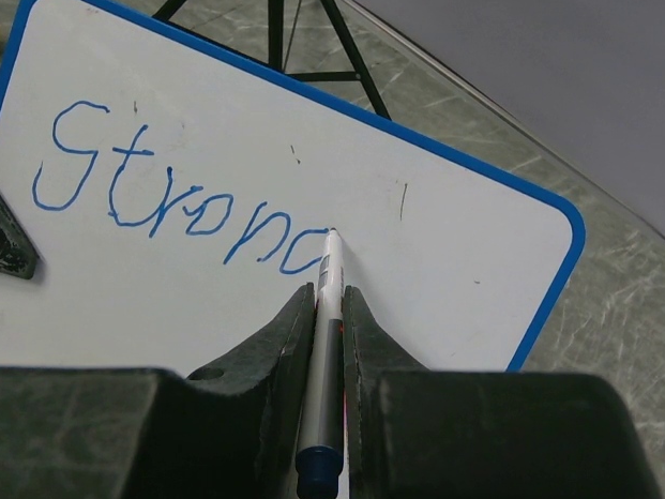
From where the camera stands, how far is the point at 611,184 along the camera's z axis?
582mm

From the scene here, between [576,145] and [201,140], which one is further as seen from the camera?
[576,145]

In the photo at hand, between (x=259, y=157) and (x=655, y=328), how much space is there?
53.3 centimetres

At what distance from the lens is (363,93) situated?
1.976 feet

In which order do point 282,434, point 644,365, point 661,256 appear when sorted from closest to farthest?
point 282,434
point 644,365
point 661,256

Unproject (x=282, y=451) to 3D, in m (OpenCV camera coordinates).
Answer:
(-0.009, 0.037, 0.078)

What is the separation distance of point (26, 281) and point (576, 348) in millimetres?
513

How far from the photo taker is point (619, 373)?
18.25 inches

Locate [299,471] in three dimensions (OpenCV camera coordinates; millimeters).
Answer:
(-6, 43, 82)

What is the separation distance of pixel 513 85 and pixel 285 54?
0.34m

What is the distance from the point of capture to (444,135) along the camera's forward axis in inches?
23.11

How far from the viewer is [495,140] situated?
1.947ft

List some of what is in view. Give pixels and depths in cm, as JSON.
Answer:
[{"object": "white marker", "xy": [328, 312], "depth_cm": 13.2}]

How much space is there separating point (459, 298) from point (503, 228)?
0.139 feet

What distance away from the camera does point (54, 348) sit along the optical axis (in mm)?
223

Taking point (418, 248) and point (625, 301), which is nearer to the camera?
point (418, 248)

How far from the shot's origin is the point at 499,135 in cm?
59.8

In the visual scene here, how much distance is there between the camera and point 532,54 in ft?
1.81
